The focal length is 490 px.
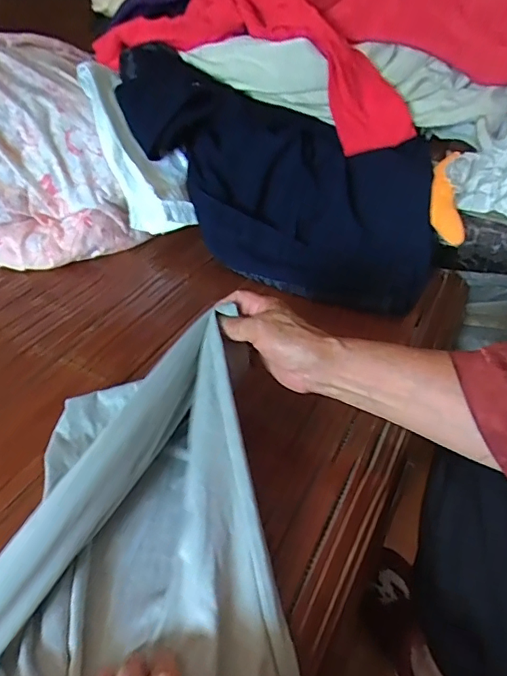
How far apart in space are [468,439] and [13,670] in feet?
1.228

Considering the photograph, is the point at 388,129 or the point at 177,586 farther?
the point at 388,129

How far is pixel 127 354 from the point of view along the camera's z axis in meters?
0.608

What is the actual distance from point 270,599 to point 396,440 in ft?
0.678

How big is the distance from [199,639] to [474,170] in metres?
0.631

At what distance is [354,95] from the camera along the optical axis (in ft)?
2.270

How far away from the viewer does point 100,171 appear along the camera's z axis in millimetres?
729

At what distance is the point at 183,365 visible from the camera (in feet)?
1.527

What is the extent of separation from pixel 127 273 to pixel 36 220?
16.1 cm

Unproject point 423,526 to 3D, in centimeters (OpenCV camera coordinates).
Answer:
(16.4, 18.2, 47.5)

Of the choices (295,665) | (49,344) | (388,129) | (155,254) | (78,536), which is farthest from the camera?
(155,254)

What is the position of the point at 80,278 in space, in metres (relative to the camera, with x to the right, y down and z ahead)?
(-0.254, -0.087, 0.725)

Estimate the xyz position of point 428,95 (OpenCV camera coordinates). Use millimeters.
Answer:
(259, -360, 731)

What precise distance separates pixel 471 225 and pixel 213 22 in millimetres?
501

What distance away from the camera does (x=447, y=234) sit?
0.661 m

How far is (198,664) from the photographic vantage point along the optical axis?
347mm

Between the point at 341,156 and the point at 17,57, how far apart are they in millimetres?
531

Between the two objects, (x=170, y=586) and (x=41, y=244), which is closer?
(x=170, y=586)

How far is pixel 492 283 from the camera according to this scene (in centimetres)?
71.7

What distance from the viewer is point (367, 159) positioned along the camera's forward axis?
70.5 centimetres

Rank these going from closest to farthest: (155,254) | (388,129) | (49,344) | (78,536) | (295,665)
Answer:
(295,665) < (78,536) < (49,344) < (388,129) < (155,254)

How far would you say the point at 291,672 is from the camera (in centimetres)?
36.1
